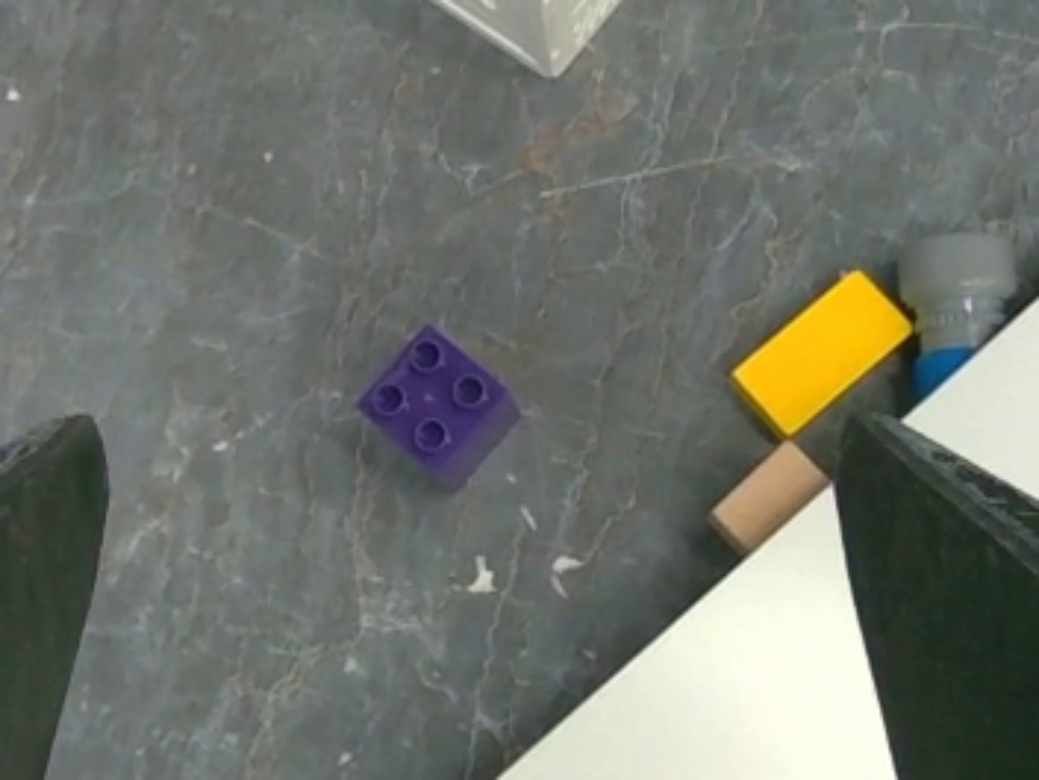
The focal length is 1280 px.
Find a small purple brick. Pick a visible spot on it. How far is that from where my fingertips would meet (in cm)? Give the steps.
Where the fingertips would meet: pixel (468, 452), depth ≈ 14.9 cm
Small purple brick: pixel (440, 404), depth ≈ 35.6 cm
Ahead = object depth − fingertip depth = 35.6 − 14.9 = 20.7 cm
Right of the fingertips ≈ -1.1 cm
Down from the fingertips ≈ 1.3 cm
Distance = √(ahead² + right² + down²) = √(20.7² + (-1.1)² + 1.3²) = 20.8 cm
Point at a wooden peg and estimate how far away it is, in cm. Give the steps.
Position in the image: (769, 498)
Opposite edges: (723, 541), (811, 458)
Span in pixels = √((811 − 723)² + (541 − 458)²) = 121 px
Physical span ≈ 3.3 cm
Depth = focal length × physical span ÷ span in pixels = 1280 × 3.3 ÷ 121 = 34.9 cm
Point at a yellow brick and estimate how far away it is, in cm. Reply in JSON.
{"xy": [822, 348], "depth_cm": 37.3}
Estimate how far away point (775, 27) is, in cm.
41.8
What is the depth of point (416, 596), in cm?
38.0
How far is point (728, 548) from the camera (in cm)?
37.3
